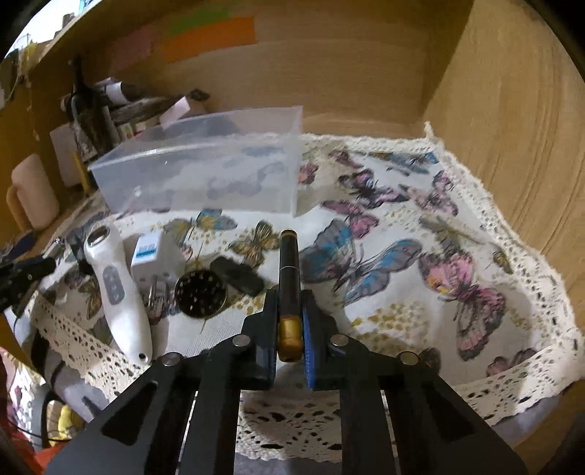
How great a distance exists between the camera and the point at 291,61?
31.2 cm

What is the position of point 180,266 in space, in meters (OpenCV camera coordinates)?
(-0.077, 0.018, 0.150)

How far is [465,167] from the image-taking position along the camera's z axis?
0.209 metres

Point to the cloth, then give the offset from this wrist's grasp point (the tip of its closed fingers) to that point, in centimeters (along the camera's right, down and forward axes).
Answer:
(421, 292), offset (8.7, -0.3, -0.3)

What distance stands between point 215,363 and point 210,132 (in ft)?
1.169

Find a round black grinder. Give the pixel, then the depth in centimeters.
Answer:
(200, 294), 12.7 centimeters

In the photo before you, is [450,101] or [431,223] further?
[450,101]

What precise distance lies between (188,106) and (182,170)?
0.234m

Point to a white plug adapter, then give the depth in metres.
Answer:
[154, 256], 0.125 metres

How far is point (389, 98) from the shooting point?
0.329 meters

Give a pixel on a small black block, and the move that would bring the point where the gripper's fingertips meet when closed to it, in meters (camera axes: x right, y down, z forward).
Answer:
(238, 276), offset (-0.035, -0.013, 0.026)

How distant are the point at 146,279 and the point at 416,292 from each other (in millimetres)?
180

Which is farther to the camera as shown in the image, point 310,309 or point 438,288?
point 438,288

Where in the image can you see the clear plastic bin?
(205, 172)

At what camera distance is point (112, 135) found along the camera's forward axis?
303 millimetres

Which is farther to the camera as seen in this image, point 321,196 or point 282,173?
point 321,196

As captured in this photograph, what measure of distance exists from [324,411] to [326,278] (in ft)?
0.293

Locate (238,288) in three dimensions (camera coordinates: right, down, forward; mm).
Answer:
(-33, 32, 149)

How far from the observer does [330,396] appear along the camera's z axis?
0.304 feet

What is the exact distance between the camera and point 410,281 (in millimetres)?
130

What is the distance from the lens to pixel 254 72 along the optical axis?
0.332m

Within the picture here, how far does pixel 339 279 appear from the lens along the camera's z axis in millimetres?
152
